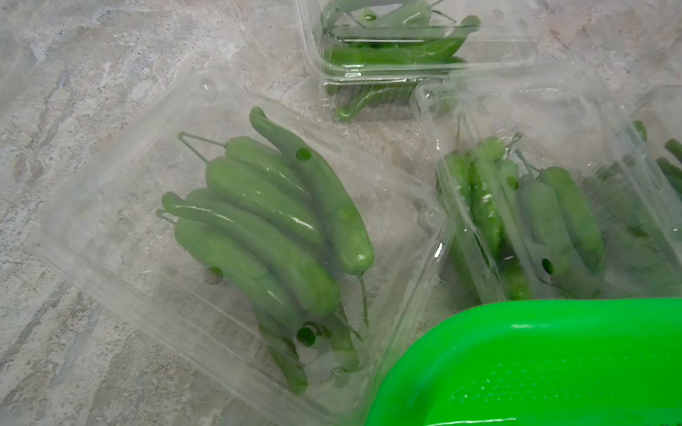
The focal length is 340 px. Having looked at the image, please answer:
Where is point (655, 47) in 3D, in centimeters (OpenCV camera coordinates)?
(34.4, -16.7, 41.0)

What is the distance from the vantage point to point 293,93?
0.289 m

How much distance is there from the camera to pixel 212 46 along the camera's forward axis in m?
0.300

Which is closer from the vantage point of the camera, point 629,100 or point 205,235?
point 205,235

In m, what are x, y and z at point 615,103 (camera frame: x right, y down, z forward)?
(0.263, -0.096, 0.352)

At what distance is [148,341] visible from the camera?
184mm

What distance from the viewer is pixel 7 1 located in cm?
29.1

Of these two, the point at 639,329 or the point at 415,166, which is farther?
the point at 415,166

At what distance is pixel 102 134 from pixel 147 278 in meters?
0.113

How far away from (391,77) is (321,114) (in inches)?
2.54

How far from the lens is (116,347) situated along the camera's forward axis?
7.07 inches

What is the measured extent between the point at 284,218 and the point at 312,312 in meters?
0.050

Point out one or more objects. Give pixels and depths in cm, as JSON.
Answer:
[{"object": "peppers", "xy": [269, 226], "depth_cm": 18.2}]

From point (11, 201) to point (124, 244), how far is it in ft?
0.258

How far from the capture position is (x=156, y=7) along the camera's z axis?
313mm

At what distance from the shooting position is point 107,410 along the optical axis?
165mm

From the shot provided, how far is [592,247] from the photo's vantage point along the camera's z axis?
0.219 meters

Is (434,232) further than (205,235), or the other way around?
(434,232)
